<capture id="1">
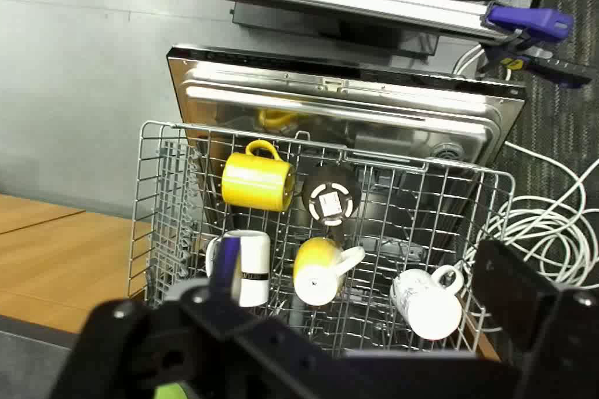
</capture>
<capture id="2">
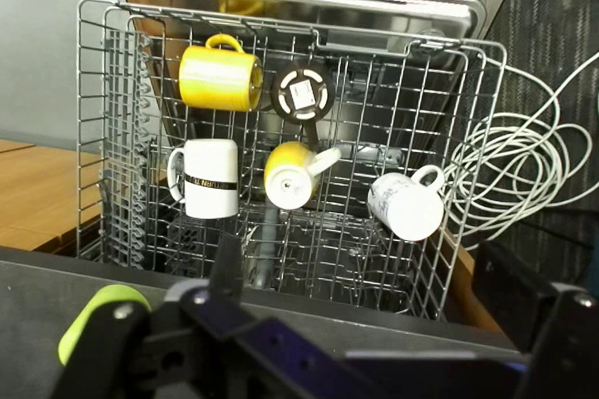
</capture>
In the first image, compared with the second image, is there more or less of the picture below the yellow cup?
less
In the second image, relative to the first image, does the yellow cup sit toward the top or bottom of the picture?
top
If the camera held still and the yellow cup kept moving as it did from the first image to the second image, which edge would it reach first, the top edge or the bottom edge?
the top edge
